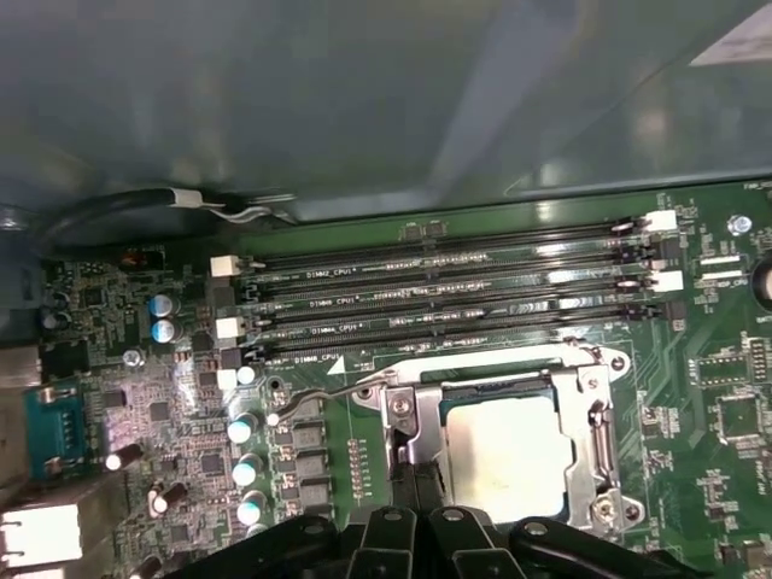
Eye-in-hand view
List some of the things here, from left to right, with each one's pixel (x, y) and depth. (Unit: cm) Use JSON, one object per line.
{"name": "black cable", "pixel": [50, 230], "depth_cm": 11.6}
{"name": "silver cylindrical capacitor", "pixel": [52, 321], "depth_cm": 17.1}
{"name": "silver cylindrical capacitor", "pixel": [122, 457], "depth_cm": 16.5}
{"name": "silver cylindrical capacitor", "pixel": [161, 305], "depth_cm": 16.8}
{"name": "silver cylindrical capacitor", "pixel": [162, 503], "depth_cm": 16.4}
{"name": "silver cylindrical capacitor", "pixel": [164, 331], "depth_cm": 16.8}
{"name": "green computer motherboard", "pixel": [182, 351], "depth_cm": 17.6}
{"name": "silver cylindrical capacitor", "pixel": [245, 472], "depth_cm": 16.8}
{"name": "silver cylindrical capacitor", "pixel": [245, 425], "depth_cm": 16.8}
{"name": "silver cylindrical capacitor", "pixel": [246, 375], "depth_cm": 16.8}
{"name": "silver cylindrical capacitor", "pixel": [251, 508], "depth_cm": 16.8}
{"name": "black RAM slot", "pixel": [574, 233], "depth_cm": 17.6}
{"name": "metal CPU socket bracket", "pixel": [578, 375], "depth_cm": 17.4}

